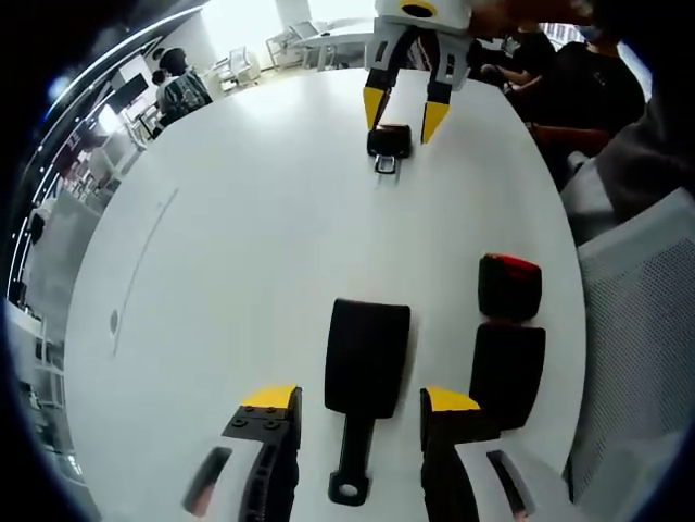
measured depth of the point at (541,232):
18.0 cm.
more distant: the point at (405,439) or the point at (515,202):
The point at (515,202).
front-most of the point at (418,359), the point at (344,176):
The point at (418,359).
